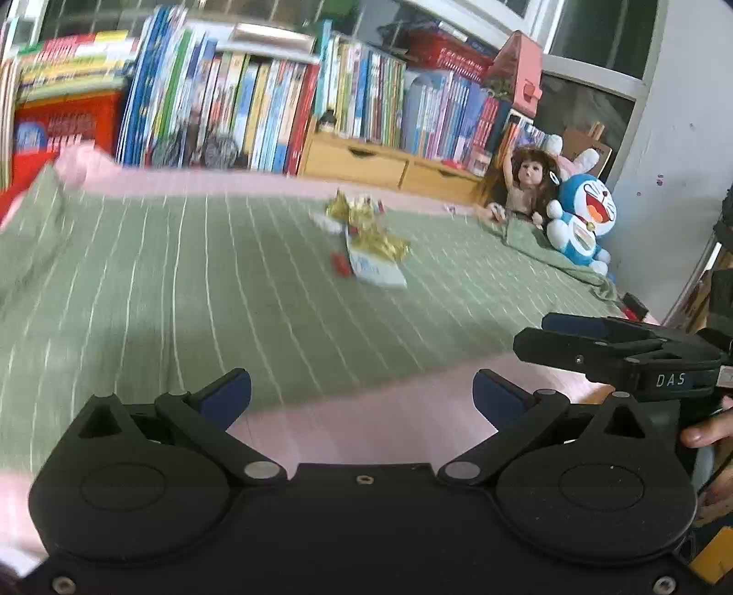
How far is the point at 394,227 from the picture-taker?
0.526 m

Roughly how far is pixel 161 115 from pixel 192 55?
12.0 centimetres

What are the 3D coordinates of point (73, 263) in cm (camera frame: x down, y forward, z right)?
(-2.3, 22.5, -26.3)

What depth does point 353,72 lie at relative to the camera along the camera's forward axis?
2.052ft

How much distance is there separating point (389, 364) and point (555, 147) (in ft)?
2.842

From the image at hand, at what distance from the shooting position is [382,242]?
1.336 ft

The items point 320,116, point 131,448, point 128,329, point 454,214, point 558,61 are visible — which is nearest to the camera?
point 131,448

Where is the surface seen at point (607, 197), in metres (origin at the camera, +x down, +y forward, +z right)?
(-0.216, 0.639, 0.576)

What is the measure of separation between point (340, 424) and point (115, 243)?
0.276 meters

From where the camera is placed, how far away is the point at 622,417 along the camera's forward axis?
0.066 m

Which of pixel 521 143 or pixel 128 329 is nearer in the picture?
pixel 128 329

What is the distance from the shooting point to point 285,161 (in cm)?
64.8

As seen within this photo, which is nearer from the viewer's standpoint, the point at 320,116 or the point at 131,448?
the point at 131,448

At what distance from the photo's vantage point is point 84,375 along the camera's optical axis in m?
0.155

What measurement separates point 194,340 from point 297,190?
0.402 metres

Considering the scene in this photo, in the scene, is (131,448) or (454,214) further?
(454,214)

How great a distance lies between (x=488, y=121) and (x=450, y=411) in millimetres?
811

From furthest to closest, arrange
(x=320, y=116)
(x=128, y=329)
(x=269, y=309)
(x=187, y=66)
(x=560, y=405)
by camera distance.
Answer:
(x=320, y=116), (x=187, y=66), (x=269, y=309), (x=128, y=329), (x=560, y=405)

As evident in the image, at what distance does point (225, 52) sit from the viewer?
47.0 centimetres

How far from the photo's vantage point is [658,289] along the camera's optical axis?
0.592m

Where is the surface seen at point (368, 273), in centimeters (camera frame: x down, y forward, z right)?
(-1.6, 37.1, 0.4)

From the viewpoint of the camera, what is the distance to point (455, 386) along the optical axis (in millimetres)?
267

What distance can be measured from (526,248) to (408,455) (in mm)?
580
